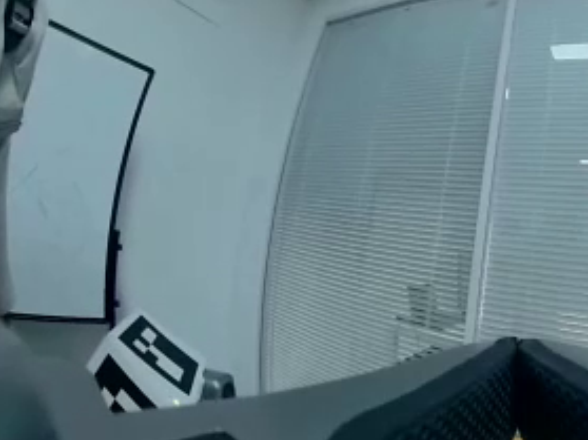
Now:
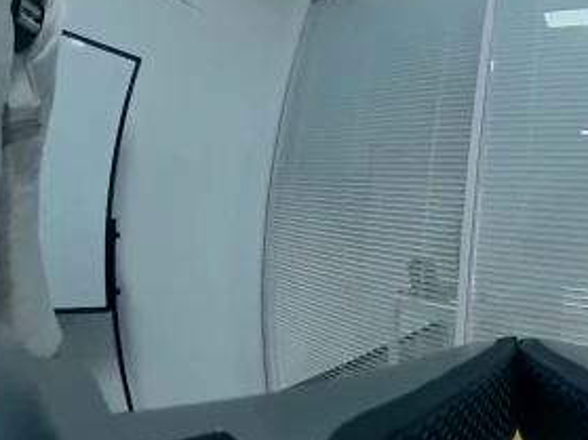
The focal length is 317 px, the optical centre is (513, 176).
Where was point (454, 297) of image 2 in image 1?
[460, 323]
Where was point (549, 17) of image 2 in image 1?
[555, 50]
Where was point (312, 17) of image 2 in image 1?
[327, 40]
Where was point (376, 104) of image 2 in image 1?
[387, 128]
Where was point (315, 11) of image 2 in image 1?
[329, 34]
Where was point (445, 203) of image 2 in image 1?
[454, 229]
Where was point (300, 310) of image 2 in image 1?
[301, 329]
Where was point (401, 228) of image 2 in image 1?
[409, 252]
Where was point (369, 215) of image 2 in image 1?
[377, 238]
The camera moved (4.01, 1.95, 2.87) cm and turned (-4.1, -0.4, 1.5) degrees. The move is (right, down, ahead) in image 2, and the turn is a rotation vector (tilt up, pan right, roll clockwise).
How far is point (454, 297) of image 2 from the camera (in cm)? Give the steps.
Same point in image 1: (460, 323)
Lens distortion: too large to triangulate
Depth by eye ~ 101.5 cm
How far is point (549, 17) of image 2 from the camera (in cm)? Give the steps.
Same point in image 1: (555, 50)
Lens distortion: too large to triangulate
Depth by eye ~ 104.8 cm
